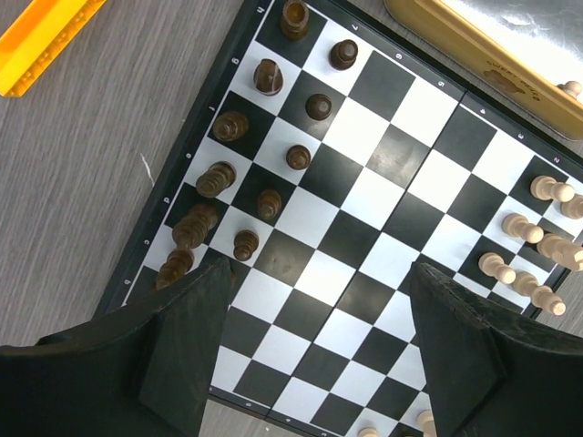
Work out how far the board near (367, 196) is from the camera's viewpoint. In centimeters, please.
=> Roughly 25.5 cm from the viewpoint.
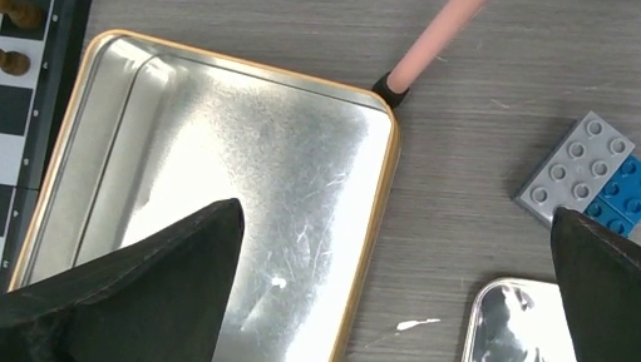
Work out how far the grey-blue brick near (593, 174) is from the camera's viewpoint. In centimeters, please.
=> Roughly 27.7 cm from the viewpoint.
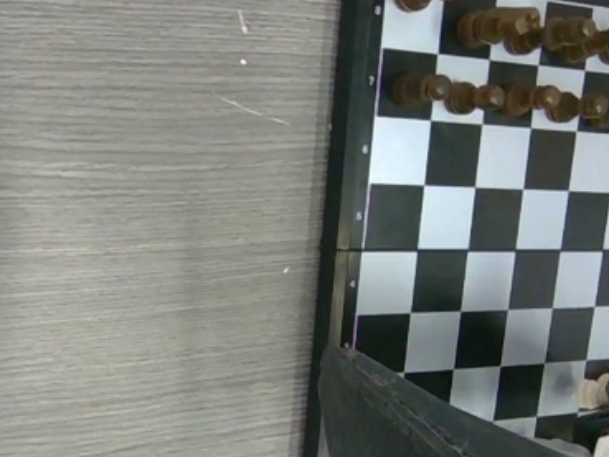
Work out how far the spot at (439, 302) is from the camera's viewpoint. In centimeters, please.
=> Roughly 39.0 cm from the viewpoint.
